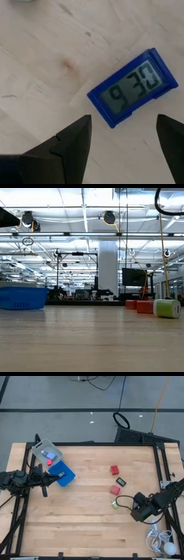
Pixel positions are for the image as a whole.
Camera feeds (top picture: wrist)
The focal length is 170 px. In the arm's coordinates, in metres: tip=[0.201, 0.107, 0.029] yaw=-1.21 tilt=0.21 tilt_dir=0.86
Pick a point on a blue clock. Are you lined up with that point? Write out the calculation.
Blue clock: pixel (133, 94)
Where the gripper would land: (124, 106)
Offset right in the picture ≈ 0.007 m
Offset up in the picture ≈ 0.010 m
Picture right, in the arm's axes = (cos(yaw), sin(yaw)) = (cos(-1.21), sin(-1.21)) = (0.353, -0.936)
Picture up, in the arm's axes = (-sin(yaw), cos(yaw)) = (0.936, 0.353)
Move = offset right * picture right + offset up * picture up = 0.007 * (0.353, -0.936) + 0.010 * (0.936, 0.353) = (0.012, -0.003) m
Goal = tip + move = (0.201, 0.107) + (0.012, -0.003) = (0.213, 0.104) m
Distance to move = sqrt(0.012^2 + (-0.003)^2) = 0.012 m
Lined up (within 0.02 m)? 0.012 < 0.02, so yes
